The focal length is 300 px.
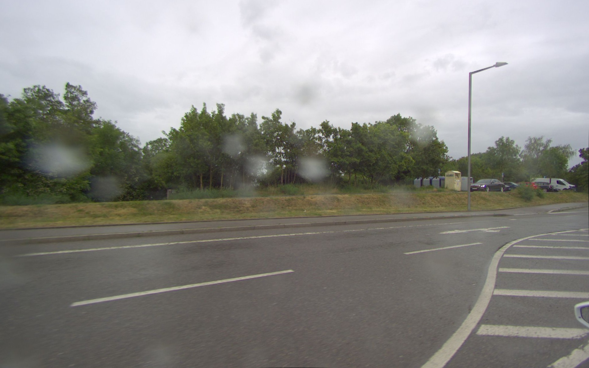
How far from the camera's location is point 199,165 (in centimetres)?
2002

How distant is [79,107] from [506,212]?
43144mm

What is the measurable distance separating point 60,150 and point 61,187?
7.53 ft

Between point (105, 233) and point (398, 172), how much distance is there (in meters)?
38.9

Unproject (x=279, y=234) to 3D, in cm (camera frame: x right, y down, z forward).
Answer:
(-48, 127, 831)

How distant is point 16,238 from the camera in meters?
6.81

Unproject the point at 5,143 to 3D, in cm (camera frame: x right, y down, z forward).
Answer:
(-1297, -181, 1347)

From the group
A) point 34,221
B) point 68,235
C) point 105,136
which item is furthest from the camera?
point 105,136

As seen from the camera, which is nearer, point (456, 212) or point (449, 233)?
point (449, 233)

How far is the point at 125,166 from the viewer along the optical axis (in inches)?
1111

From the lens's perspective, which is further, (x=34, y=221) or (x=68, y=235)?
(x=34, y=221)

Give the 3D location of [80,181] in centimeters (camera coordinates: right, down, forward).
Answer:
(-1197, -26, 1669)

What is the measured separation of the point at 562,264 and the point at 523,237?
11.4 feet

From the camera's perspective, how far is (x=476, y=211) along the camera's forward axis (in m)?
16.2

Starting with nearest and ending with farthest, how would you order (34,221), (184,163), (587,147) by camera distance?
(34,221), (184,163), (587,147)

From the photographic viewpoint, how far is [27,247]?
6.51 metres

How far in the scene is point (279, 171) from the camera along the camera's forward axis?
2593 centimetres

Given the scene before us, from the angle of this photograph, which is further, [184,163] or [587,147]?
[587,147]

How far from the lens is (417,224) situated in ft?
37.3

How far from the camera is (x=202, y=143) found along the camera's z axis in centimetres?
1835

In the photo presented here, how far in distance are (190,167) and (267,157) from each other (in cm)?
510

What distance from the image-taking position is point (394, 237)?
832 centimetres

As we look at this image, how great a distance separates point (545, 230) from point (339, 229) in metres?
7.23
